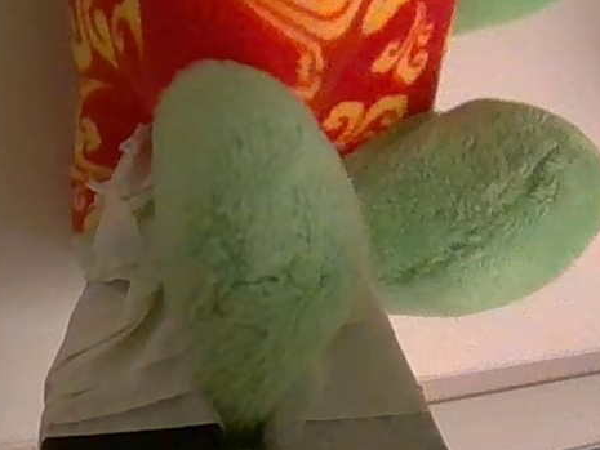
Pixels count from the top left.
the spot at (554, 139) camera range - 13.5 cm
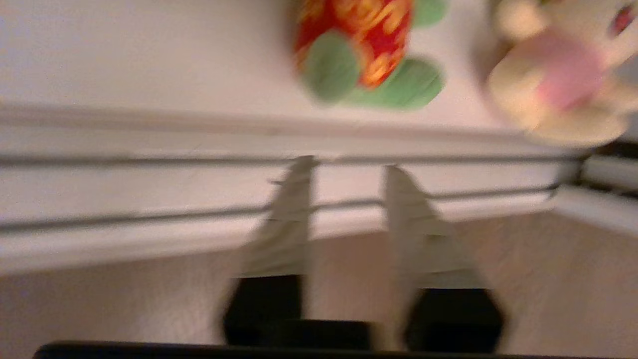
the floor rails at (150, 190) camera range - 22.0 cm
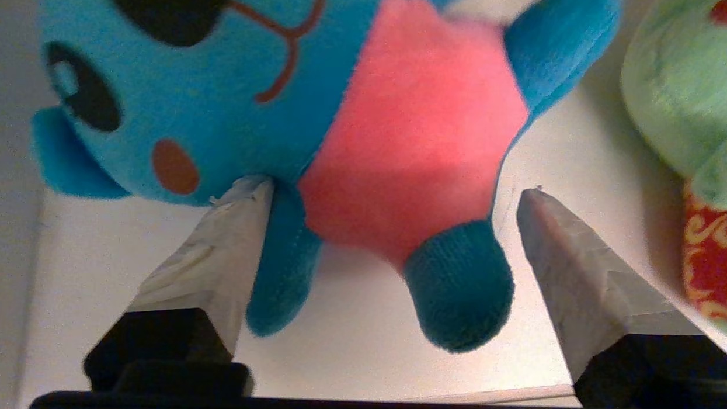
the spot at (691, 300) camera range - 17.5 cm
